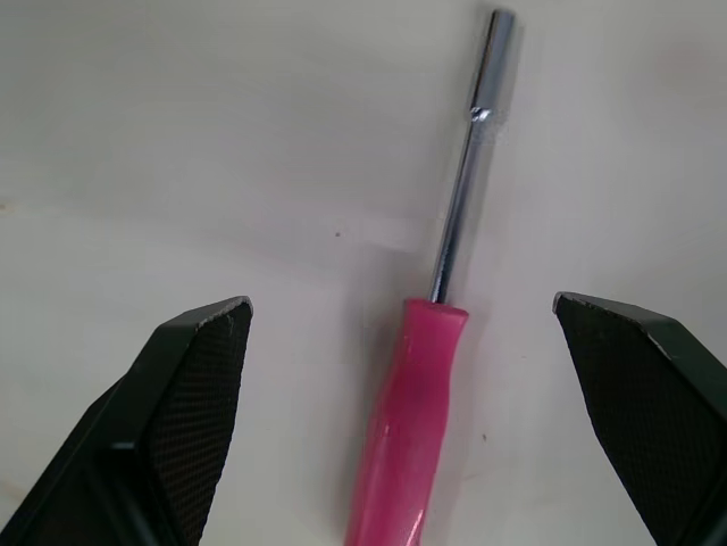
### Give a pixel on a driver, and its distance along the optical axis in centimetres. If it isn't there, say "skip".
(432, 354), 11.8 cm

